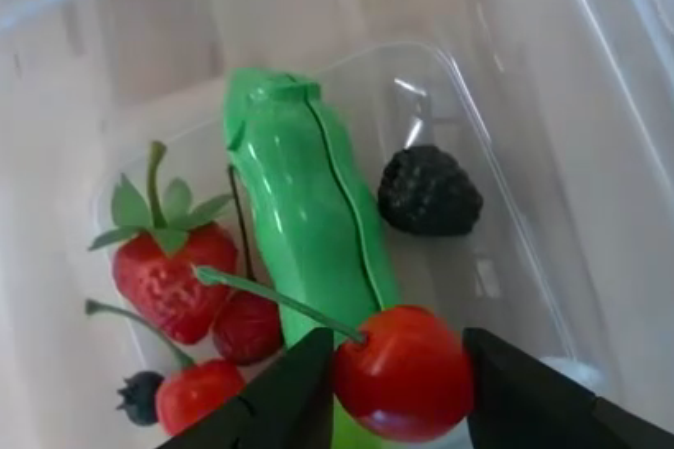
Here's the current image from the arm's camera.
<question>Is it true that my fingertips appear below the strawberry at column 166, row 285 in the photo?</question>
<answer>Yes.</answer>
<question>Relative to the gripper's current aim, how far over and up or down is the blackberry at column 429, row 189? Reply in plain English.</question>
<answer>The move is 0.7 cm right and 2.7 cm up.</answer>
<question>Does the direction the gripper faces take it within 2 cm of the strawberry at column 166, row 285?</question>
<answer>no</answer>
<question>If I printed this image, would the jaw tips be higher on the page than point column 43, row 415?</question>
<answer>Yes.</answer>
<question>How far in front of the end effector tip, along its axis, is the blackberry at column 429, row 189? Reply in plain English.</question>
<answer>Around 3.4 cm forward.</answer>
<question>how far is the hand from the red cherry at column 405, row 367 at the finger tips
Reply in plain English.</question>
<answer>1.7 cm from the fingertips.</answer>
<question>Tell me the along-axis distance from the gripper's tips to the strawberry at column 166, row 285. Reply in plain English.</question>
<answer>2.6 cm ahead.</answer>
